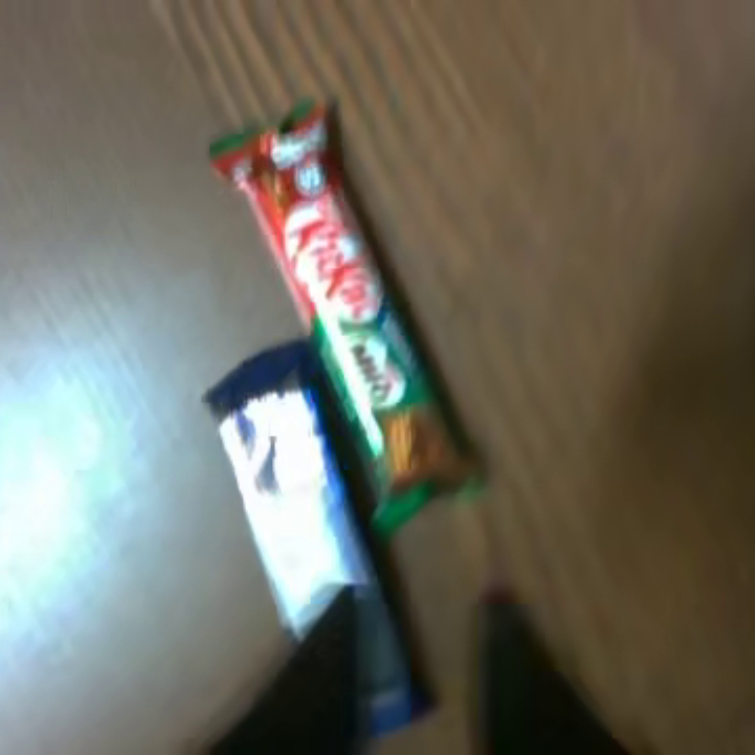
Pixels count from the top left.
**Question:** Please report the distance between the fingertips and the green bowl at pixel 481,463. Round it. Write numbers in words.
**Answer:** No green bowl in this image.

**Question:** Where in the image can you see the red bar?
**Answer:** 351,315

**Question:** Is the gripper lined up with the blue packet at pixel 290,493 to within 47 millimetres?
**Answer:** No.

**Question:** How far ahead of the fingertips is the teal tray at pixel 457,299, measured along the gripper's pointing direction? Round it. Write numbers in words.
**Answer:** Teal tray not visible.

